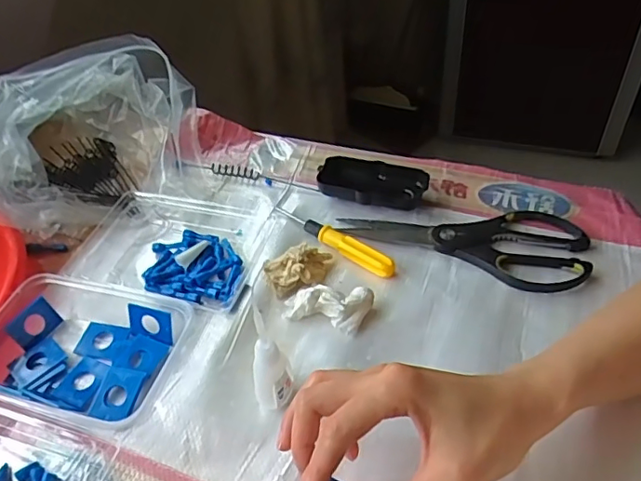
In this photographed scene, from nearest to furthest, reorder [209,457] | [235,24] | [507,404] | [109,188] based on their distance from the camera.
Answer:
1. [507,404]
2. [209,457]
3. [109,188]
4. [235,24]

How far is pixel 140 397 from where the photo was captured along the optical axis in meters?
0.412

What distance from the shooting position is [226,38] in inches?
61.15

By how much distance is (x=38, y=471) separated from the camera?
0.367m

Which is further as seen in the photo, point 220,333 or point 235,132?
point 235,132

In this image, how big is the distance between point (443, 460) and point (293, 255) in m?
0.239

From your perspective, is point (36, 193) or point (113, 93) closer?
point (36, 193)

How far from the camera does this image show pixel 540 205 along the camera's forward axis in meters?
0.553

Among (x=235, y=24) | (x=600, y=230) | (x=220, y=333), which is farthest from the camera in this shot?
(x=235, y=24)

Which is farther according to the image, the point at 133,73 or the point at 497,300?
the point at 133,73

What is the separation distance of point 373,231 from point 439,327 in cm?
12.4

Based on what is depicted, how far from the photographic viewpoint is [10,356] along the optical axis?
1.438ft

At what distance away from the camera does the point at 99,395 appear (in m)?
0.412

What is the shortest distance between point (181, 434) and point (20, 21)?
1.997ft

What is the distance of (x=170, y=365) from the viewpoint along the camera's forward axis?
0.435 metres

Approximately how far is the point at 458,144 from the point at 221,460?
5.748ft

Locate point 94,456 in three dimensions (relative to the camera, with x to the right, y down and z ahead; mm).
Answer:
(-162, 155, 377)

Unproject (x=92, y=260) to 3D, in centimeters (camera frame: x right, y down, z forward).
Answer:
(-23.3, 2.1, 54.0)

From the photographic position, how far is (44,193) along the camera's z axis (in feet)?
1.750

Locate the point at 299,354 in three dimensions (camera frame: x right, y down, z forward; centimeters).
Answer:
(-1.8, 9.3, 43.5)

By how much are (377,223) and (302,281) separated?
10.7 centimetres

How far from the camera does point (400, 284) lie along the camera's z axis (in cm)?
48.1

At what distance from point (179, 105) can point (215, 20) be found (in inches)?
39.99
